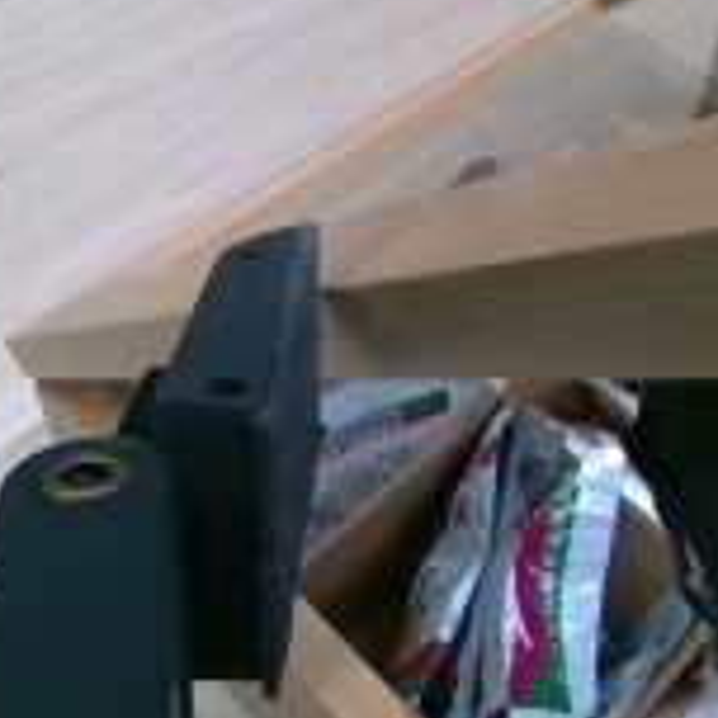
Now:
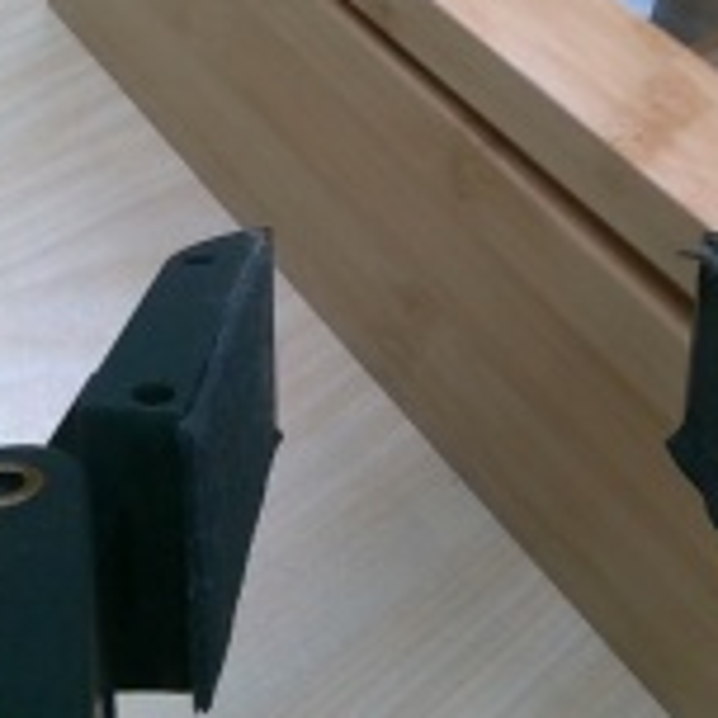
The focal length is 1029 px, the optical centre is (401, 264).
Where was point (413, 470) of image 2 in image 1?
out of view
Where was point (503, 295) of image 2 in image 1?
out of view
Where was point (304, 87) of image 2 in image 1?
out of view
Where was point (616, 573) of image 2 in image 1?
out of view
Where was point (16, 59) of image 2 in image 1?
hidden
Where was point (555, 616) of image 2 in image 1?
out of view
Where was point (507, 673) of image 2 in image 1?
out of view
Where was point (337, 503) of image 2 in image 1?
out of view
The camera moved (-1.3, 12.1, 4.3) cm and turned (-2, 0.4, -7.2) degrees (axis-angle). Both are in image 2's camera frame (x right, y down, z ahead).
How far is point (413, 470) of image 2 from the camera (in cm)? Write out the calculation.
Same point in image 1: out of view, so can't triangulate
Depth: about 19.6 cm
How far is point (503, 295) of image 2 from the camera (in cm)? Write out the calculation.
Same point in image 1: out of view, so can't triangulate
Depth: about 15.8 cm
